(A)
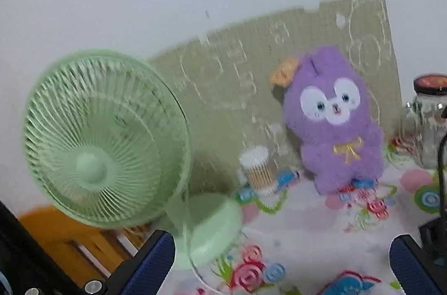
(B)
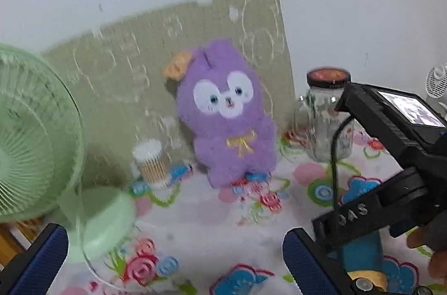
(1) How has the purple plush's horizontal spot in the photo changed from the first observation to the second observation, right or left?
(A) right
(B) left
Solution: B
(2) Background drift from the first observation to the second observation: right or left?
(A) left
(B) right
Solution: A
